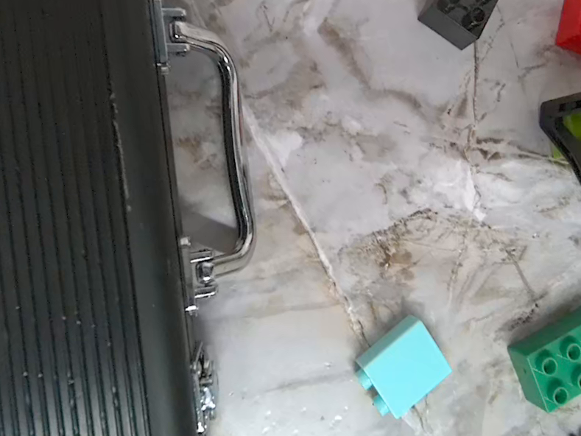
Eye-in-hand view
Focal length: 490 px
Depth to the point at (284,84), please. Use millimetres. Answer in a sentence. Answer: From the look of it, the point at (284,84) is 264 mm from the camera.
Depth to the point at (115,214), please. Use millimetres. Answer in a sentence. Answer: The point at (115,214) appears at a camera distance of 191 mm.
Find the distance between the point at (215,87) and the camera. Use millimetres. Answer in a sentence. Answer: The image puts the point at (215,87) at a depth of 258 mm.
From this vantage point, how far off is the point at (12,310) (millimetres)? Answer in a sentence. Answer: The camera depth at the point at (12,310) is 187 mm.
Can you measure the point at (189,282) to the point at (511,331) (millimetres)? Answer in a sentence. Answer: The vector from the point at (189,282) to the point at (511,331) has a length of 184 mm.
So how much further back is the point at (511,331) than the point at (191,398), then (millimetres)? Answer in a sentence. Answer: Subtracting the depth of the point at (191,398) from that of the point at (511,331) gives 79 mm.
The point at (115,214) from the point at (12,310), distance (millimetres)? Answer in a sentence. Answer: The real-world distance between the point at (115,214) and the point at (12,310) is approximately 47 mm.
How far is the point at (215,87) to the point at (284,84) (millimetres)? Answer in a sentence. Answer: The direct distance between the point at (215,87) and the point at (284,84) works out to 37 mm.
